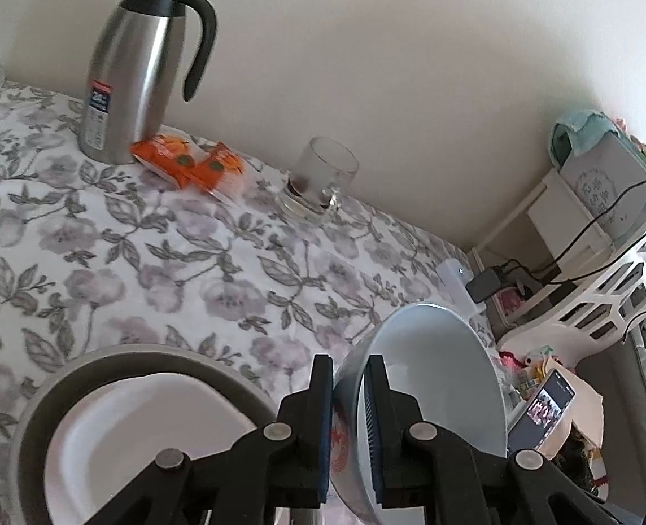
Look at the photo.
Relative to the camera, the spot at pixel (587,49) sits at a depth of 41.6 centimetres.
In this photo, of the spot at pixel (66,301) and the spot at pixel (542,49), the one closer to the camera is the spot at pixel (66,301).
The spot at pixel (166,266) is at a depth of 35.8 centimetres.
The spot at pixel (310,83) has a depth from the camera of 51.0 centimetres.
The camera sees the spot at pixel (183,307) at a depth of 33.9 centimetres.
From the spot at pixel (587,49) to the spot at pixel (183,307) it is 78.8 centimetres.
